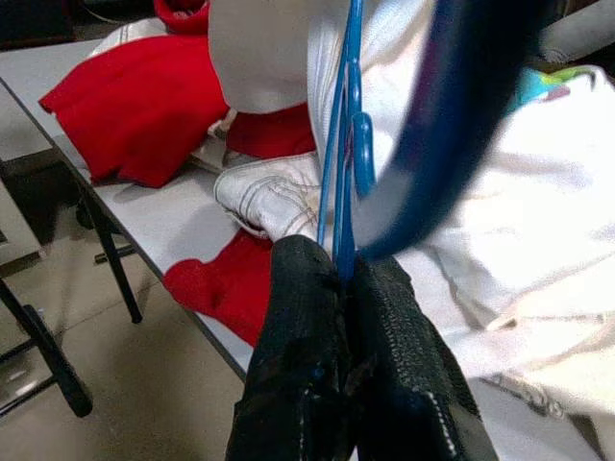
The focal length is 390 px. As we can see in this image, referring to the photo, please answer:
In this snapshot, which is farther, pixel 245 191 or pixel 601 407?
pixel 245 191

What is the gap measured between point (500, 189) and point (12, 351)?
123.0cm

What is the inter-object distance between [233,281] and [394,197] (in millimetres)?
196

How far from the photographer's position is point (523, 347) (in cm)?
20.3

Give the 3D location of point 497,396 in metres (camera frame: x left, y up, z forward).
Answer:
(-0.114, -0.100, 0.227)

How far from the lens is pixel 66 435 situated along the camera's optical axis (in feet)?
2.88

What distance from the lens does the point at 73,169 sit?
15.97 inches

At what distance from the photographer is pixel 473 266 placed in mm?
205

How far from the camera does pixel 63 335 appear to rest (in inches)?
42.56

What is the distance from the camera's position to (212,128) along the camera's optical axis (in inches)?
15.10

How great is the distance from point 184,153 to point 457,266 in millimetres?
286

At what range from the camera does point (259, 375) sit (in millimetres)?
62

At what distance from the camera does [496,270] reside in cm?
19.8

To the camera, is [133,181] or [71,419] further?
[71,419]

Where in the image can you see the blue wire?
(344, 144)

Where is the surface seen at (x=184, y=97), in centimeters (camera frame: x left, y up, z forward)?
(12.7, 13.6, 39.4)

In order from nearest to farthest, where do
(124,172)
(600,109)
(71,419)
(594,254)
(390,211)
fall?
(390,211) < (594,254) < (600,109) < (124,172) < (71,419)

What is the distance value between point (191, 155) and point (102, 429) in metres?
0.81
